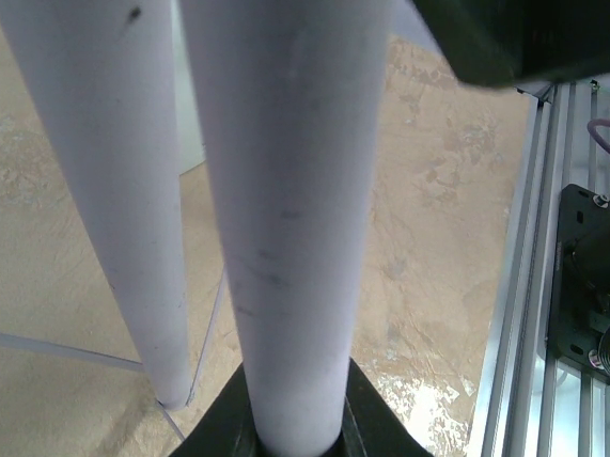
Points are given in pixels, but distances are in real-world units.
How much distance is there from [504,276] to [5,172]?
41.9 cm

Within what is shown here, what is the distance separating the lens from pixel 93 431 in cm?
23.9

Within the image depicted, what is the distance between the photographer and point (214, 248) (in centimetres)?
32.0

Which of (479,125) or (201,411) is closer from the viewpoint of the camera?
(201,411)

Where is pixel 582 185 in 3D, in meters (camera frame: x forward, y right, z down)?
(0.455, 0.300, -0.047)

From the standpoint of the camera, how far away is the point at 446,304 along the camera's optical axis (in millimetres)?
338

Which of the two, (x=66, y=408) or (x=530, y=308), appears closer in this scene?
(x=66, y=408)

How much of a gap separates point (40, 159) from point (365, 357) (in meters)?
0.297

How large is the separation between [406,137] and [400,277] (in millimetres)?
165

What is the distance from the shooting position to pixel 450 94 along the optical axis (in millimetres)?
491

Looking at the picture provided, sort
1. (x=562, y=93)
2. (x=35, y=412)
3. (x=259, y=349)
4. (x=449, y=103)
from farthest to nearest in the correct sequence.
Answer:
(x=562, y=93), (x=449, y=103), (x=35, y=412), (x=259, y=349)

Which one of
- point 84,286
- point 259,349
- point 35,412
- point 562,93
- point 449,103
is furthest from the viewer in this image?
point 562,93

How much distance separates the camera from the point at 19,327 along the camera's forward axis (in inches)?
10.21

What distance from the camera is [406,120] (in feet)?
1.473

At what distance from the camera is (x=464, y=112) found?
1.567 feet

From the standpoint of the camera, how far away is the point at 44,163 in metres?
0.326

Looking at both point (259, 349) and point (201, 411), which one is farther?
point (201, 411)

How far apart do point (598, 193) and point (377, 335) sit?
0.318m

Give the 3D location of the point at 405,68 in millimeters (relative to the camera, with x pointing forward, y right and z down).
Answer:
(499, 119, -190)

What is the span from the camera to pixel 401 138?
1.416ft

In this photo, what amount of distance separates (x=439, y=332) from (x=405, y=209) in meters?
0.114

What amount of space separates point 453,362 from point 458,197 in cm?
16.4

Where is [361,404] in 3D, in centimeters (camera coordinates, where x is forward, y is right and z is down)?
(6.7, 0.9, 2.8)
